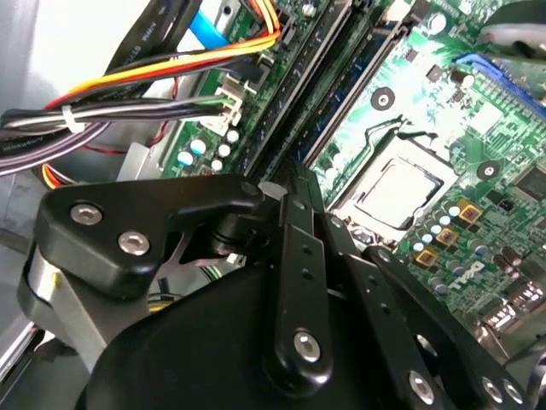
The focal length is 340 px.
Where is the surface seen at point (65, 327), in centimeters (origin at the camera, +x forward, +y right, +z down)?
(7.2, -4.4, 2.7)

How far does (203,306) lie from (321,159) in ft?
0.410

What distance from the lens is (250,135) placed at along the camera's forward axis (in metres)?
0.169

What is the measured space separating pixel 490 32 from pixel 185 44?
11.6cm

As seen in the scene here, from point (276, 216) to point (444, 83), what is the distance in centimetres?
11.3

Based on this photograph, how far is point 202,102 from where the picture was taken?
13.4 cm

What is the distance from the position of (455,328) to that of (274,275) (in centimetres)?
5.7

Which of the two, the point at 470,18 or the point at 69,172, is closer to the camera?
the point at 470,18

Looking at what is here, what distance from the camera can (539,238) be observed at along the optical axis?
0.207 meters

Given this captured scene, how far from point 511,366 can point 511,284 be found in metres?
0.061

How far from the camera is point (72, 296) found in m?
0.068

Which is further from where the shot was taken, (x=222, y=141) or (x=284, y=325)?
(x=222, y=141)

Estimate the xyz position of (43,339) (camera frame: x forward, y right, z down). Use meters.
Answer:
(0.165, -0.113, 0.067)

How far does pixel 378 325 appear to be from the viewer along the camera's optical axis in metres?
0.077

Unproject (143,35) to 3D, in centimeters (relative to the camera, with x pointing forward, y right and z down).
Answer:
(10.5, -4.0, -5.3)

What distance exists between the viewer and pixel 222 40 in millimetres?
120

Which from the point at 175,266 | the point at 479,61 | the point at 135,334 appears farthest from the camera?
the point at 479,61

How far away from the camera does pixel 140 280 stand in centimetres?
7.0

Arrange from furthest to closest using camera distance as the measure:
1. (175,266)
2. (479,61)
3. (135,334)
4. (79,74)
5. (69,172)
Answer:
(69,172)
(79,74)
(479,61)
(175,266)
(135,334)

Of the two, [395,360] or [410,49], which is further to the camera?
[410,49]

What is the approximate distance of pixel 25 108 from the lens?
0.613ft

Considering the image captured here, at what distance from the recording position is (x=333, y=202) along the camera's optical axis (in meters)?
0.192

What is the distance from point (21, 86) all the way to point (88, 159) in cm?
5.0
